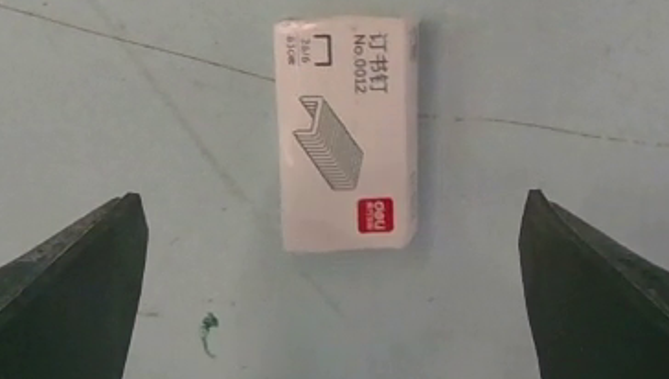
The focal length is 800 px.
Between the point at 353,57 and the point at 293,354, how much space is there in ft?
0.275

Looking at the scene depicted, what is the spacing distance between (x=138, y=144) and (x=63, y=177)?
0.020 meters

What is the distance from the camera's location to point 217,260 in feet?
0.671

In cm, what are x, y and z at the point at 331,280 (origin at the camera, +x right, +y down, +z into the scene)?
(-0.1, 2.3, 20.9)

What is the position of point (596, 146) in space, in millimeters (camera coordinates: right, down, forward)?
(68, -11, 205)

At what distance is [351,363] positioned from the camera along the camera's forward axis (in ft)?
0.711

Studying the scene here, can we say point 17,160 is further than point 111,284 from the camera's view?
Yes

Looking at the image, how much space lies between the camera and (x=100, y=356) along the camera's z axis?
0.399 ft

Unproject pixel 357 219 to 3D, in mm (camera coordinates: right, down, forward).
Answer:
(5, 7, 186)

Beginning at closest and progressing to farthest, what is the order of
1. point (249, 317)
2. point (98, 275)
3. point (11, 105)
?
1. point (98, 275)
2. point (11, 105)
3. point (249, 317)

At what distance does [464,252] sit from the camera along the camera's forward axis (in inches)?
8.28

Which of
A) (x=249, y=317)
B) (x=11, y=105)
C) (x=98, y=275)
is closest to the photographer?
(x=98, y=275)

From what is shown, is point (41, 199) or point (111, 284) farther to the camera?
point (41, 199)

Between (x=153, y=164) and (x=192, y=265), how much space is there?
1.11 inches

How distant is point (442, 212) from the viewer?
0.207m

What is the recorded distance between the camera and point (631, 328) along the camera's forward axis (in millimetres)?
94

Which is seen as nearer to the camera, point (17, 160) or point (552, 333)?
point (552, 333)

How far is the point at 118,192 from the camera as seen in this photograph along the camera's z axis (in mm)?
197

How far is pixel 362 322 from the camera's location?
0.213m

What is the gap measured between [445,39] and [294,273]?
2.79 inches

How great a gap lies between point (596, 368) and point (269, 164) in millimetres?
109

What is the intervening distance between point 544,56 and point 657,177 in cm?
4.6

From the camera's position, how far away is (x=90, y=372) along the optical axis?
0.118 meters
